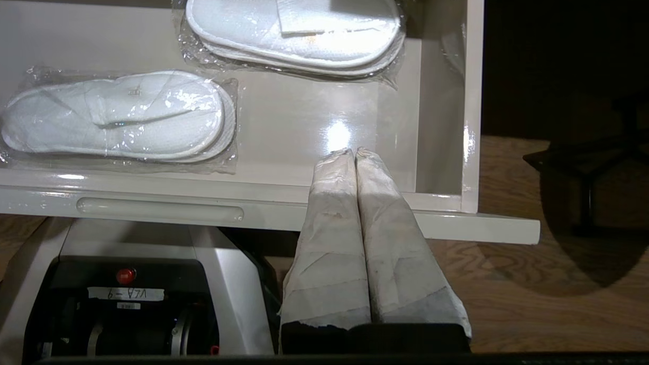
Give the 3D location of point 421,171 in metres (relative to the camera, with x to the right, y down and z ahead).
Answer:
(0.120, -0.014, 0.421)

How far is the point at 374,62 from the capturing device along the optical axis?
42.0cm

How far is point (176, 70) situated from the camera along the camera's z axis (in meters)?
0.444

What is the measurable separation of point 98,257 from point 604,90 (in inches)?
46.51

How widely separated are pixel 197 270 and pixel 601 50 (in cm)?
107.7

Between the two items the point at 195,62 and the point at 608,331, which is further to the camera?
the point at 608,331

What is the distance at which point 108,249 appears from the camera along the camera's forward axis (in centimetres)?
57.1

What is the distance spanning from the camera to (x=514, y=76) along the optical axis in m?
0.854

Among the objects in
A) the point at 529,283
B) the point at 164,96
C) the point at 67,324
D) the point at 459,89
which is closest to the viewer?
the point at 459,89

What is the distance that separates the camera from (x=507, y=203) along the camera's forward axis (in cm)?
83.8

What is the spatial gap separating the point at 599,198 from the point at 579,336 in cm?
34.3

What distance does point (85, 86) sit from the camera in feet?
1.353

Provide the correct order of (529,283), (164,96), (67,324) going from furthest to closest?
(529,283), (67,324), (164,96)

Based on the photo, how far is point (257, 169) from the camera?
0.441 meters

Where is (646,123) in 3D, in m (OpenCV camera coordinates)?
(0.783, -0.144, 0.824)

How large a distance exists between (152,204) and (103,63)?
1.025 ft

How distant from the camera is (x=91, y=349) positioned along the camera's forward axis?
60.3 cm

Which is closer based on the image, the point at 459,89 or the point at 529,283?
the point at 459,89

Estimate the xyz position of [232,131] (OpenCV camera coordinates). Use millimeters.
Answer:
(-116, -65, 434)

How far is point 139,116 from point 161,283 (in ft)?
1.000

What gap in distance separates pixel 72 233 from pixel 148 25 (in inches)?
14.68

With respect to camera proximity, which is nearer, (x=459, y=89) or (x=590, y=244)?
(x=459, y=89)

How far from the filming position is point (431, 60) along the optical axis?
1.326ft
